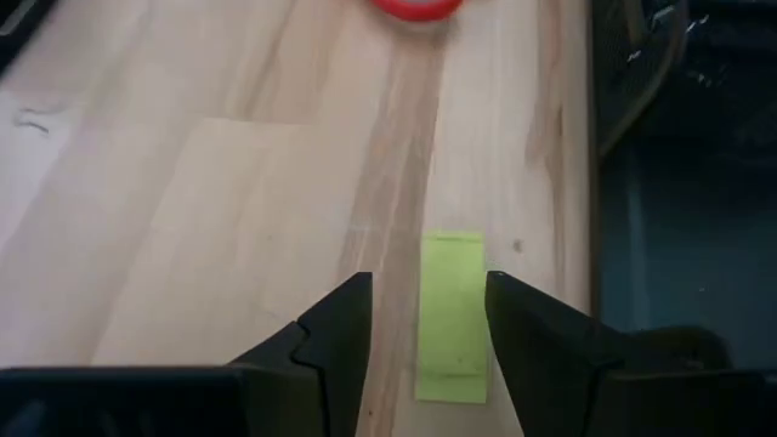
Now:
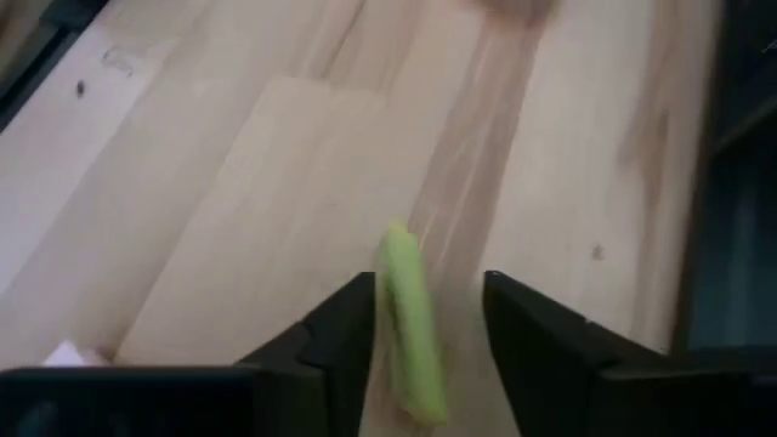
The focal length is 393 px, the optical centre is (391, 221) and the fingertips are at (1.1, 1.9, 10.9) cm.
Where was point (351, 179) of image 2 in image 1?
[284, 210]
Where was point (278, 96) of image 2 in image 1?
[204, 138]
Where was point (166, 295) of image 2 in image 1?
[119, 338]
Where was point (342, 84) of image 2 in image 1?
[267, 119]
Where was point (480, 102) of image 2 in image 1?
[397, 122]
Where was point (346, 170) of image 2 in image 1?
[279, 202]
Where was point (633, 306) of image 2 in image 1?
[554, 290]
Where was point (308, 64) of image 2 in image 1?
[231, 104]
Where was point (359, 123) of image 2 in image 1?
[287, 155]
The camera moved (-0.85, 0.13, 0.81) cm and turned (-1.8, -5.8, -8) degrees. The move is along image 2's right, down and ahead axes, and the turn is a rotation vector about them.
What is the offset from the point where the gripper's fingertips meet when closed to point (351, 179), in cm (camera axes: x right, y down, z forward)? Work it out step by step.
In image 1: (284, 210)
Lens distortion: small
Without the rotation = (284, 210) rotated by (1.8, 5.8, 8) degrees = (329, 186)
Disparity in x = 329 - 351 = -22 px
Pixels from centre = 329 - 391 = -62 px
Depth = (focal length · move right - pixels from centre · move ahead) / disparity = (393 · (-0.85) - (-62) · 0.81) / (-22) = (-334.05 - (-50.22)) / (-22) = -283.83 / (-22) = 12.9 cm
Right of the camera = (x - centre x) · depth / focal length = (351 - 391) · 12.9 / 393 = -1.3 cm
Down from the camera = (y - centre y) · depth / focal length = (179 - 221) · 12.9 / 393 = -1.4 cm
From the fingertips = (right, down, depth) - fingertips = (-1.3, -1.4, 12.9) - (1.1, 1.9, 10.9) = (-2.4, -3.3, 2.0) cm
Between the fingers? no
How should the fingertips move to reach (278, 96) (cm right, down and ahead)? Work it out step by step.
In image 1: (204, 138)
Lens distortion: small
Without the rotation = (204, 138) rotated by (1.8, 5.8, 8) degrees = (263, 107)
Disparity in x = 263 - 278 = -15 px
Pixels from centre = 263 - 391 = -128 px
Depth = (focal length · move right - pixels from centre · move ahead) / disparity = (393 · (-0.85) - (-128) · 0.81) / (-15) = (-334.05 - (-103.68)) / (-15) = -230.37 / (-15) = 15.4 cm
Right of the camera = (x - centre x) · depth / focal length = (278 - 391) · 15.4 / 393 = -4.4 cm
Down from the camera = (y - centre y) · depth / focal length = (96 - 221) · 15.4 / 393 = -4.9 cm
From the fingertips = (right, down, depth) - fingertips = (-4.4, -4.9, 15.4) - (1.1, 1.9, 10.9) = (-5.5, -6.8, 4.5) cm
Between the fingers? no
